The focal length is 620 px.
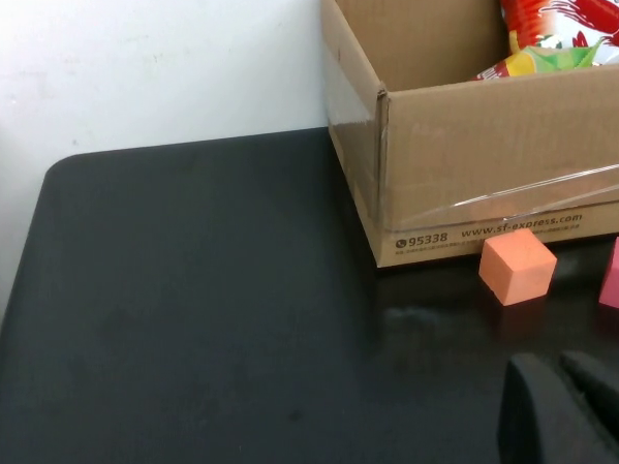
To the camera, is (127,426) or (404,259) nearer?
(127,426)

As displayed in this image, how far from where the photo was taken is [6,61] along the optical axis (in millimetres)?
564

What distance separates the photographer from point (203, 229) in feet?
1.739

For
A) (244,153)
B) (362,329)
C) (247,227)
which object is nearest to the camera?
(362,329)

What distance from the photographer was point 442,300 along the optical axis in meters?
0.458

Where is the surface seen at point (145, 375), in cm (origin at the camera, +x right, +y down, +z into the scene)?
(-10.8, 9.5, 41.2)

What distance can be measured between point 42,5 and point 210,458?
16.09 inches

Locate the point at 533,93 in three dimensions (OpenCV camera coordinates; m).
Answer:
(0.141, -0.087, 0.398)

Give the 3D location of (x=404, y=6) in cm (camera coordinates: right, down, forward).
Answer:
(8.6, -20.4, 57.3)

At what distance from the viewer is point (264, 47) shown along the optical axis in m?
0.597

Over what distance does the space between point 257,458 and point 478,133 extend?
24.6 cm

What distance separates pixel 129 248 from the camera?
515mm

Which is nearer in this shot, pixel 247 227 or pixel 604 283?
pixel 604 283

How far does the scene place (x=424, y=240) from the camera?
0.468 metres

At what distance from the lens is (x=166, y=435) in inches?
14.80

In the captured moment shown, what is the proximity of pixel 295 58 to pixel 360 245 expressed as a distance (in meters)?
0.214

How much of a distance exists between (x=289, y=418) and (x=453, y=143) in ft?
0.671

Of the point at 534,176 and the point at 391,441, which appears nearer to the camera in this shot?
the point at 391,441

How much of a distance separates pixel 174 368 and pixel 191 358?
0.013m

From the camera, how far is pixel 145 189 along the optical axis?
0.579 metres

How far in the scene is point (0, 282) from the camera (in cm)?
71.6

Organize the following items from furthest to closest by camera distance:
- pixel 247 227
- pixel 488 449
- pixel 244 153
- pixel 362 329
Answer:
1. pixel 244 153
2. pixel 247 227
3. pixel 362 329
4. pixel 488 449

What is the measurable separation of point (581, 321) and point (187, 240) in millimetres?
308
